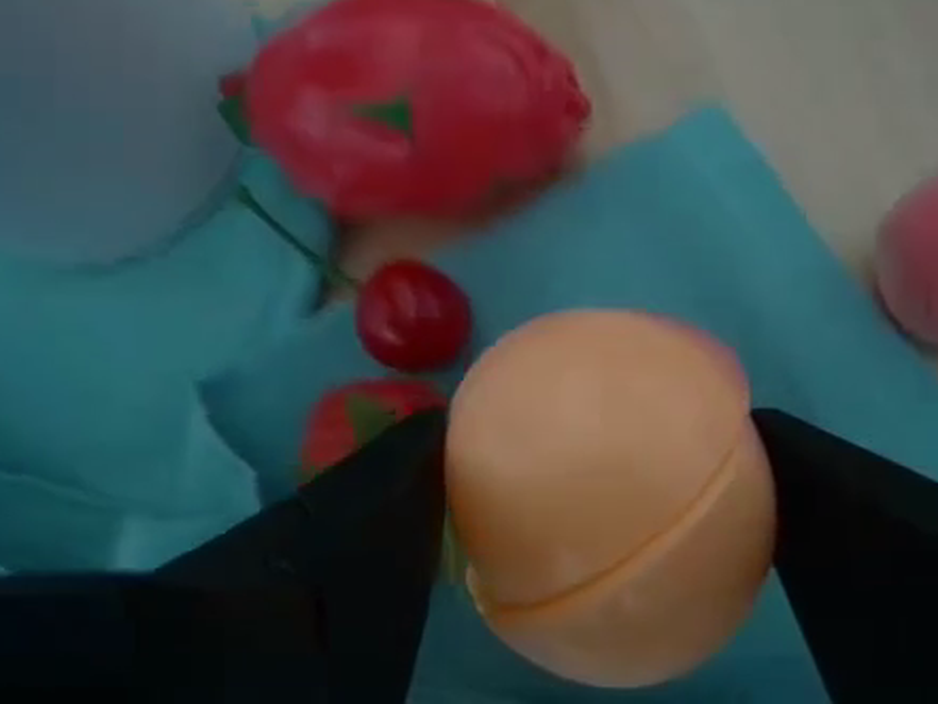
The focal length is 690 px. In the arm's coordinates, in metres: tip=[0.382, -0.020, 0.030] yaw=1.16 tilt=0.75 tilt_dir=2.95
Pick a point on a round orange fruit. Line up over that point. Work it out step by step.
Round orange fruit: pixel (609, 496)
Where the gripper would land: (600, 448)
Offset right in the picture ≈ 0.003 m
Offset up in the picture ≈ -0.011 m
Picture right, in the arm's axes = (cos(yaw), sin(yaw)) = (cos(1.16), sin(1.16)) = (0.399, 0.917)
Picture up, in the arm's axes = (-sin(yaw), cos(yaw)) = (-0.917, 0.399)
Move = offset right × picture right + offset up × picture up = 0.003 × (0.399, 0.917) + (-0.011) × (-0.917, 0.399) = (0.011, -0.002) m
Target = tip + move = (0.382, -0.020) + (0.011, -0.002) = (0.393, -0.022) m
Length of the move = √(0.011² + (-0.002)²) = 0.011 m
Lined up already (within 0.02 m)? 0.011 < 0.02, so yes
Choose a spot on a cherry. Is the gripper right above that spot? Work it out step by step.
Cherry: pixel (413, 315)
Where the gripper would land: (600, 448)
Offset right in the picture ≈ -0.038 m
Offset up in the picture ≈ 0.030 m
Picture right, in the arm's axes = (cos(yaw), sin(yaw)) = (cos(1.16), sin(1.16)) = (0.399, 0.917)
Picture up, in the arm's axes = (-sin(yaw), cos(yaw)) = (-0.917, 0.399)
Move = offset right × picture right + offset up × picture up = -0.038 × (0.399, 0.917) + 0.030 × (-0.917, 0.399) = (-0.043, -0.023) m
Target = tip + move = (0.382, -0.020) + (-0.043, -0.023) = (0.339, -0.043) m
Length of the move = √((-0.043)² + (-0.023)²) = 0.049 m
Lined up (within 0.02 m)? 0.049 ≥ 0.02, so no
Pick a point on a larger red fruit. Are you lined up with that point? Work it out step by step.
Larger red fruit: pixel (409, 96)
Where the gripper would land: (600, 448)
Offset right in the picture ≈ -0.032 m
Offset up in the picture ≈ 0.063 m
Picture right, in the arm's axes = (cos(yaw), sin(yaw)) = (cos(1.16), sin(1.16)) = (0.399, 0.917)
Picture up, in the arm's axes = (-sin(yaw), cos(yaw)) = (-0.917, 0.399)
Move = offset right × picture right + offset up × picture up = -0.032 × (0.399, 0.917) + 0.063 × (-0.917, 0.399) = (-0.071, -0.004) m
Target = tip + move = (0.382, -0.020) + (-0.071, -0.004) = (0.311, -0.024) m
Length of the move = √((-0.071)² + (-0.004)²) = 0.071 m
Lined up (within 0.02 m)? 0.071 ≥ 0.02, so no
